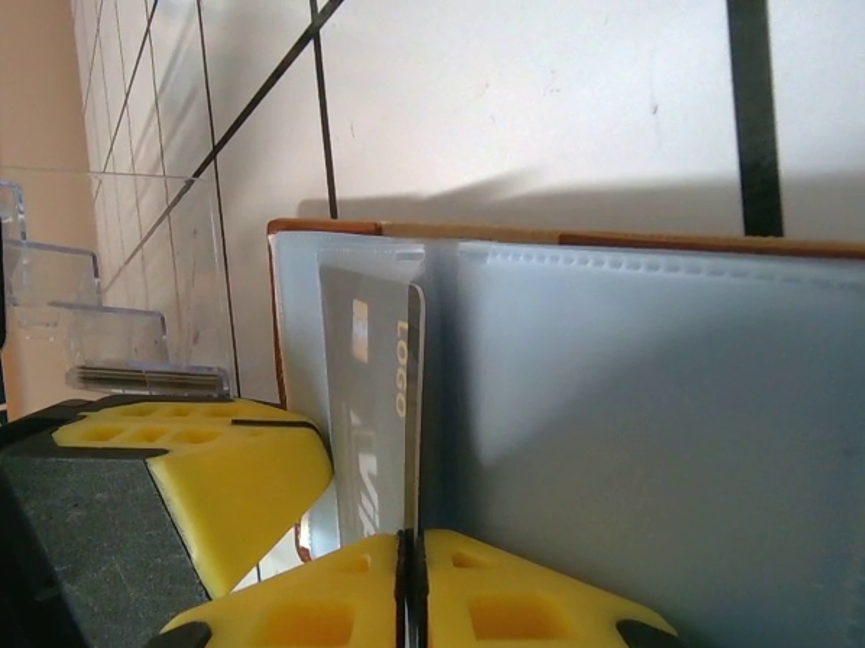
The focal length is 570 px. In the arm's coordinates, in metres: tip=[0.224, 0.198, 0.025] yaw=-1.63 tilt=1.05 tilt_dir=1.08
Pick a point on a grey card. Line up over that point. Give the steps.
Grey card: at (375, 392)
Going straight down, the gripper lands at: (497, 538)
Gap right in the image ≈ -0.009 m
Gap up in the image ≈ 0.028 m
Image right, in the arm's axes = (cos(yaw), sin(yaw)) = (cos(-1.63), sin(-1.63)) = (-0.059, -0.998)
Image up, in the arm's axes = (-sin(yaw), cos(yaw)) = (0.998, -0.059)
Move = gap right * image right + gap up * image up = -0.009 * (-0.059, -0.998) + 0.028 * (0.998, -0.059) = (0.028, 0.007) m
Goal = tip + move = (0.224, 0.198) + (0.028, 0.007) = (0.252, 0.205) m
Length of the move = sqrt(0.028^2 + 0.007^2) = 0.029 m
Lined up already (within 0.02 m)? 0.029 >= 0.02, so no
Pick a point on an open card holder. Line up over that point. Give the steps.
Open card holder: at (634, 436)
Going straight down, the gripper lands at: (497, 538)
Gap right in the image ≈ 0.037 m
Gap up in the image ≈ 0.028 m
Image right, in the arm's axes = (cos(yaw), sin(yaw)) = (cos(-1.63), sin(-1.63)) = (-0.059, -0.998)
Image up, in the arm's axes = (-sin(yaw), cos(yaw)) = (0.998, -0.059)
Move = gap right * image right + gap up * image up = 0.037 * (-0.059, -0.998) + 0.028 * (0.998, -0.059) = (0.026, -0.039) m
Goal = tip + move = (0.224, 0.198) + (0.026, -0.039) = (0.250, 0.159) m
Length of the move = sqrt(0.026^2 + (-0.039)^2) = 0.047 m
Lined up already (within 0.02 m)? 0.047 >= 0.02, so no
